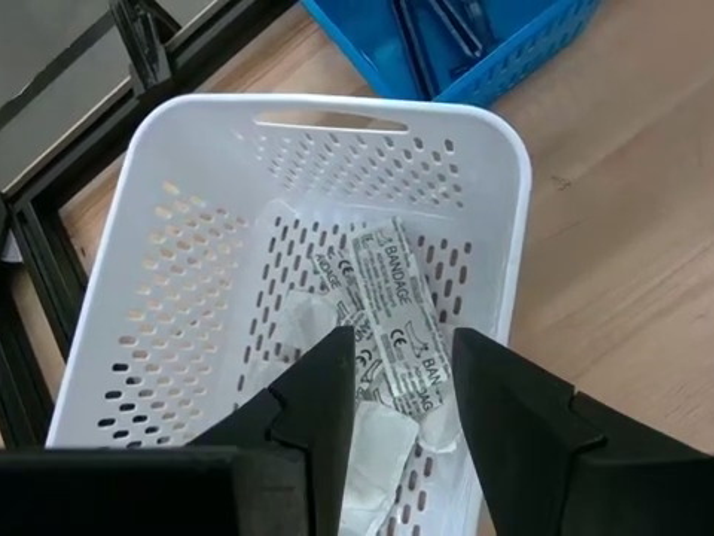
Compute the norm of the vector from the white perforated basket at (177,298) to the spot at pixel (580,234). Just about 7.1 inches.
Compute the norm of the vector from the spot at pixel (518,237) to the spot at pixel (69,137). Just about 11.0 inches.
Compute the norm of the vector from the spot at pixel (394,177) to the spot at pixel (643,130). Just about 4.5 inches.
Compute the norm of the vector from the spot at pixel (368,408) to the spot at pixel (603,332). Just about 4.1 inches.
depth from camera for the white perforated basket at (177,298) 8.5 inches from the camera.
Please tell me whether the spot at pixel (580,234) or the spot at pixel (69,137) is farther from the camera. That's the spot at pixel (69,137).
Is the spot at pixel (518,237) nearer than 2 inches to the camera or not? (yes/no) no
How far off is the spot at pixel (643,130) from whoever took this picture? The depth is 8.3 inches.
